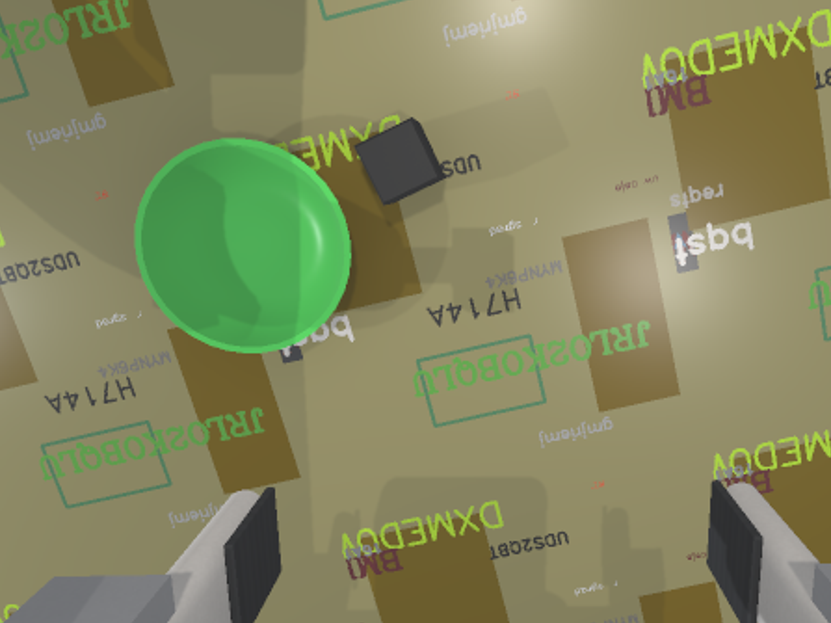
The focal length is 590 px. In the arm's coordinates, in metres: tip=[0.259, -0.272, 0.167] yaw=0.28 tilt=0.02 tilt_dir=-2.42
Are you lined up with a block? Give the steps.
Block: pixel (400, 160)
Going straight down, the gripper lands at: (496, 338)
Offset right in the image ≈ -0.041 m
Offset up in the image ≈ 0.087 m
Image right, in the arm's axes = (cos(yaw), sin(yaw)) = (cos(0.28), sin(0.28)) = (0.961, 0.276)
Image up, in the arm's axes = (-sin(yaw), cos(yaw)) = (-0.276, 0.961)
Move = offset right × image right + offset up × image up = -0.041 × (0.961, 0.276) + 0.087 × (-0.276, 0.961) = (-0.063, 0.072) m
Target = tip + move = (0.259, -0.272) + (-0.063, 0.072) = (0.196, -0.200) m
Length of the move = √((-0.063)² + 0.072²) = 0.096 m
Lined up (within 0.02 m)? 0.096 ≥ 0.02, so no
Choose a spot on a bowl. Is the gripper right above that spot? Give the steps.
Bowl: pixel (242, 246)
Going straight down, the gripper lands at: (496, 338)
Offset right in the image ≈ -0.121 m
Offset up in the image ≈ 0.048 m
Image right, in the arm's axes = (cos(yaw), sin(yaw)) = (cos(0.28), sin(0.28)) = (0.961, 0.276)
Image up, in the arm's axes = (-sin(yaw), cos(yaw)) = (-0.276, 0.961)
Move = offset right × image right + offset up × image up = -0.121 × (0.961, 0.276) + 0.048 × (-0.276, 0.961) = (-0.130, 0.013) m
Target = tip + move = (0.259, -0.272) + (-0.130, 0.013) = (0.129, -0.259) m
Length of the move = √((-0.130)² + 0.013²) = 0.131 m
Lined up (within 0.02 m)? 0.131 ≥ 0.02, so no
